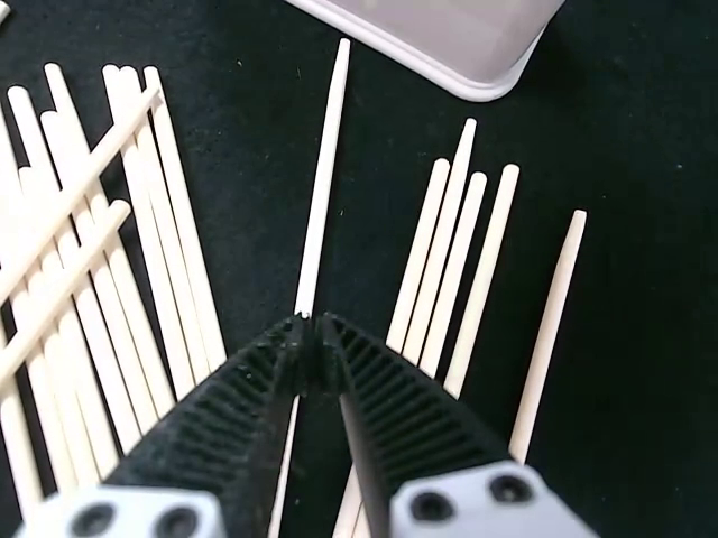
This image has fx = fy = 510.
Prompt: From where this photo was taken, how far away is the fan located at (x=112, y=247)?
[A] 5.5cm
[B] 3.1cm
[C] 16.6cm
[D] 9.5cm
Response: C

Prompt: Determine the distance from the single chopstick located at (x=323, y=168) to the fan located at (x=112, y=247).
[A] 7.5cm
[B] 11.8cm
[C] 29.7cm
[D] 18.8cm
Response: A

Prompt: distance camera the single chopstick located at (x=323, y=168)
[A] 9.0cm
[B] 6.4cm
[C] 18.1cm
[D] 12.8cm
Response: C

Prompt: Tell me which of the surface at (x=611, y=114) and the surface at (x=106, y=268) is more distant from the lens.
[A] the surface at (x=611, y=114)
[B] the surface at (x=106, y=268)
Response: A

